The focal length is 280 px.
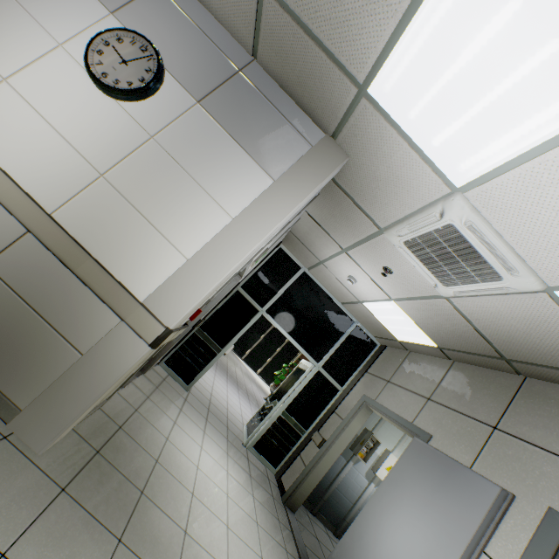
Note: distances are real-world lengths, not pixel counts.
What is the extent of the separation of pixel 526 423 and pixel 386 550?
1807mm

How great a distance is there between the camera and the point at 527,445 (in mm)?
2582

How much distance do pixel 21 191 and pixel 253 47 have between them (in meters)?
2.18

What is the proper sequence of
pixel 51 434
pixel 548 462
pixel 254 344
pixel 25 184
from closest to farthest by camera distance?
pixel 51 434 < pixel 25 184 < pixel 548 462 < pixel 254 344

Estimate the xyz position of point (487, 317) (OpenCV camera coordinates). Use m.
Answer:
(2.09, 0.38, 2.81)

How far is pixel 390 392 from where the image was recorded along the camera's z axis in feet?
15.0

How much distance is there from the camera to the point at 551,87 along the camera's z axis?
1.29 m

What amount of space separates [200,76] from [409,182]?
6.52 ft

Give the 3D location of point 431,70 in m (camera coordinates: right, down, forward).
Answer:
(0.86, -1.19, 1.59)

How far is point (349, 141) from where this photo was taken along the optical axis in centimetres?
242

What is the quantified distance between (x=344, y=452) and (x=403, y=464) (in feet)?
8.20

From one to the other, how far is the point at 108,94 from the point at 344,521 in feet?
23.6

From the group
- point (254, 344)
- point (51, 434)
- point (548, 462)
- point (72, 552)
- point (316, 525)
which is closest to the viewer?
point (72, 552)

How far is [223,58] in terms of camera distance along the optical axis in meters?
2.46

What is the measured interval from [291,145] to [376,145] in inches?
28.8

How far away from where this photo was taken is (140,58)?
2.26 metres

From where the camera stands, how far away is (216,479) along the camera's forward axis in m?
3.44

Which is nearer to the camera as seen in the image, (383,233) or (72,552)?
(72,552)

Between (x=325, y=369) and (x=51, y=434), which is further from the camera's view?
(x=325, y=369)

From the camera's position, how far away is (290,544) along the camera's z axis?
3602 mm

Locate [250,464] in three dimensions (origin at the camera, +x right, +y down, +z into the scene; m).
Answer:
(-0.50, 3.13, 4.73)

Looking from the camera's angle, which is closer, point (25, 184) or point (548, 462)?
point (25, 184)

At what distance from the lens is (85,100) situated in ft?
7.25
